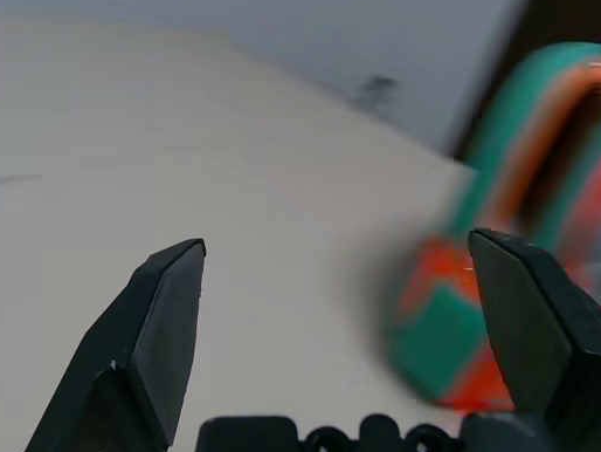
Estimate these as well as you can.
Query: How much distance separates the camera from point 126,364 in centimetres? No need to be exact.
Result: Approx. 8 cm.
Query: I need to know which is nearer the camera, point 488,146 or point 572,331.
Result: Point 572,331.
Query: What's the camera depth reading for point 486,162 in centimetres? No need to be exact.
Result: Approx. 29 cm.
Query: Estimate the true distance between point 488,146 and point 486,162. Use centimetres. No need to be exact.
Result: Approx. 1 cm.
Query: How far does point 582,398 lie from the point of view of this shot in centimetres? No need to be exact.
Result: Approx. 8 cm.
Query: How much distance lies between point 559,155 and point 582,398, point to point in centimetres? No need to be exact.
Result: Approx. 23 cm.
